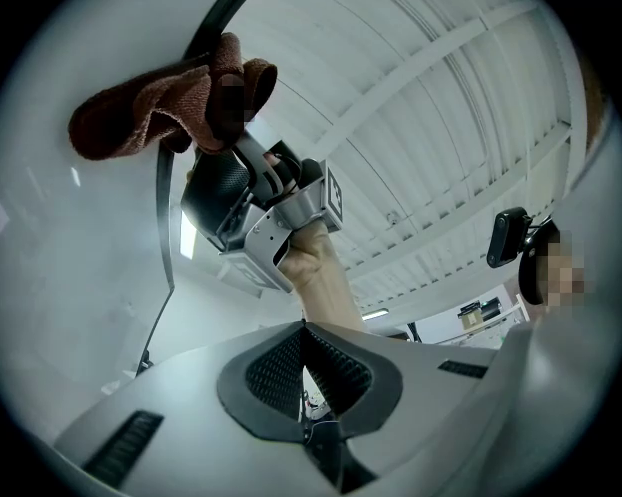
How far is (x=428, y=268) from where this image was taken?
209.7cm

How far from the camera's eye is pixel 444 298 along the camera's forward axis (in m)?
2.37

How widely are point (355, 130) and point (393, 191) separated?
649 millimetres

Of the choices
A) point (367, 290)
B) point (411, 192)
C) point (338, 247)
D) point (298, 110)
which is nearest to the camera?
point (298, 110)

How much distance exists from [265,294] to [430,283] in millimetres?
3220

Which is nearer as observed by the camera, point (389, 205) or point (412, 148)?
point (412, 148)

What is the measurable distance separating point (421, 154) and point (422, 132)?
0.18 m

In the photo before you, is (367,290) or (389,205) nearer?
(389,205)

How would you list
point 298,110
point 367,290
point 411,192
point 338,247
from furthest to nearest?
point 367,290
point 338,247
point 411,192
point 298,110

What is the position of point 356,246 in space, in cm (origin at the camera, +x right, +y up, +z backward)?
(57.2, 2.4, -185.3)

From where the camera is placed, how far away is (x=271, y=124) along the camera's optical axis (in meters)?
0.93

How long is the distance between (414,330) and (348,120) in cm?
639.2

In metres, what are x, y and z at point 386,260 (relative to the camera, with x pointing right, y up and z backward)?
(0.974, -0.157, -1.832)

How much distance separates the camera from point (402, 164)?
1.06m

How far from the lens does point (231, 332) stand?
216.5cm

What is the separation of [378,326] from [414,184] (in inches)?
137.51

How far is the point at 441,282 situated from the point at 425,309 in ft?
2.30

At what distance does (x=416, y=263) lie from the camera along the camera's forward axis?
2019 mm

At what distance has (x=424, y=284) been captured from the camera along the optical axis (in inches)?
97.06

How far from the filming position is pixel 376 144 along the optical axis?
0.98m

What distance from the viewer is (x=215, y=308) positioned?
7.188 ft

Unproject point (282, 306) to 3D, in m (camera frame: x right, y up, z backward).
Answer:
(-0.585, -1.203, -2.976)
